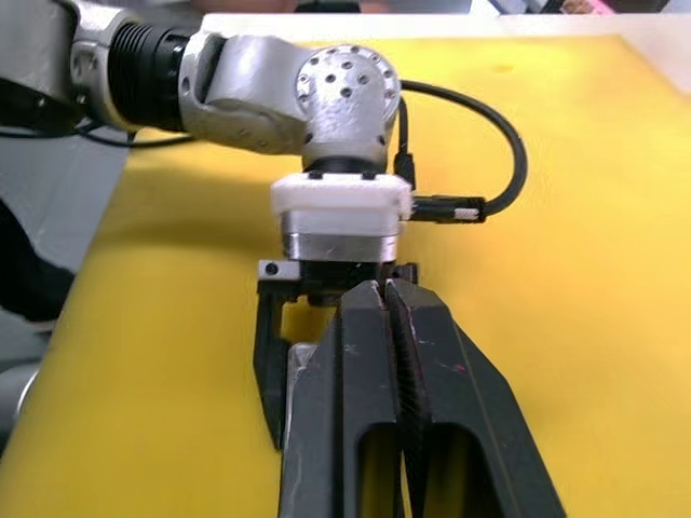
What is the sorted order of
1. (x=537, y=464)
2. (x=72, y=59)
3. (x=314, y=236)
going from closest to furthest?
(x=537, y=464) → (x=314, y=236) → (x=72, y=59)

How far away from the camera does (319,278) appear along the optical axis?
19.8 cm

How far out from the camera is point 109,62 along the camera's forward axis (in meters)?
0.23

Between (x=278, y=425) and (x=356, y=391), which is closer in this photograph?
(x=356, y=391)

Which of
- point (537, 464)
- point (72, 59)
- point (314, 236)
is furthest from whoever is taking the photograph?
point (72, 59)

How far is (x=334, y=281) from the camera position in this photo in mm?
197

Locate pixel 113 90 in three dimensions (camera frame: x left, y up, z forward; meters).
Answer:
(0.129, 0.092, 0.234)

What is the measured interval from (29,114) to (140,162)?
111 millimetres

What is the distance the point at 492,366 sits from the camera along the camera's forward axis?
6.7 cm

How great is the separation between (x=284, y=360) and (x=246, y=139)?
12.8 centimetres

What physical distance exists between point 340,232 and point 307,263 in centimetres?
3.9

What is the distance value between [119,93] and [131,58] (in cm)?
2.0

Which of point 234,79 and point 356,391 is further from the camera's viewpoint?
point 234,79

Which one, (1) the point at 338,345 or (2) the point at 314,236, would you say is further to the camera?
(2) the point at 314,236

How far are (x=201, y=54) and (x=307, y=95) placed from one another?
0.201 ft

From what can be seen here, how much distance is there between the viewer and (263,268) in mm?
201

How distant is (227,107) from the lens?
22.6cm

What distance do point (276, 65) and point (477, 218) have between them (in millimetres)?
133

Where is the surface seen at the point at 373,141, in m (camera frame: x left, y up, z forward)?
(-0.014, 0.056, 0.209)

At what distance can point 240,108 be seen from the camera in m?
0.23

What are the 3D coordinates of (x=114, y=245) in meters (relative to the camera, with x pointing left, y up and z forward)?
(0.158, 0.007, 0.289)

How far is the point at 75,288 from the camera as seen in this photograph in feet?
0.89

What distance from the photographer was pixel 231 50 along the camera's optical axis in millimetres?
228
